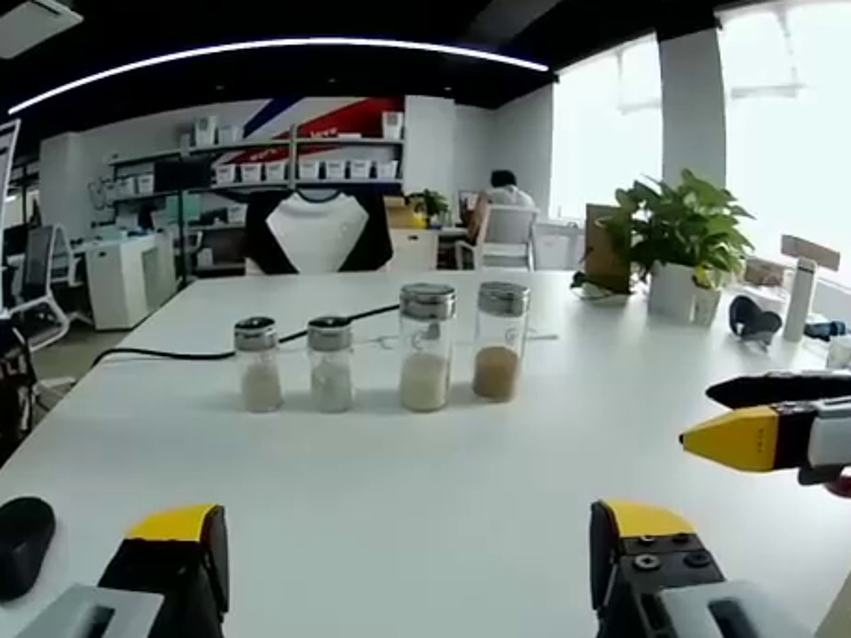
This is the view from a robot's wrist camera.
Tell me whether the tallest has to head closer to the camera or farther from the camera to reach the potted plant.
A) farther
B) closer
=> A
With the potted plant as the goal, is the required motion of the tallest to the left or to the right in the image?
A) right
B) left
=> A
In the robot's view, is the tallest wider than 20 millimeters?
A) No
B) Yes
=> B
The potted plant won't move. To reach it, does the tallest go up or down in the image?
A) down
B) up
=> B
